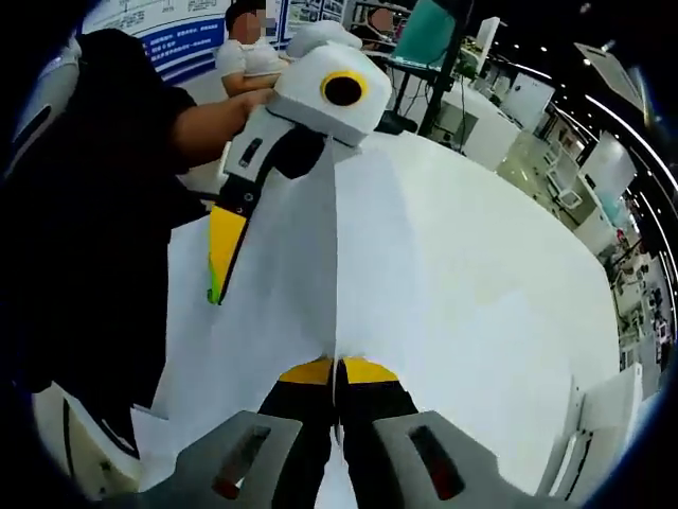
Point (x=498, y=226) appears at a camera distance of 307 mm.
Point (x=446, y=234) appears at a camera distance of 270 mm.
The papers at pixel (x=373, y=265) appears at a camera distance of 228 mm.
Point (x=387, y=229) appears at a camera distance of 257 mm.
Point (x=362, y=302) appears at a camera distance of 205 mm.
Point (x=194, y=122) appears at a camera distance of 215 mm.
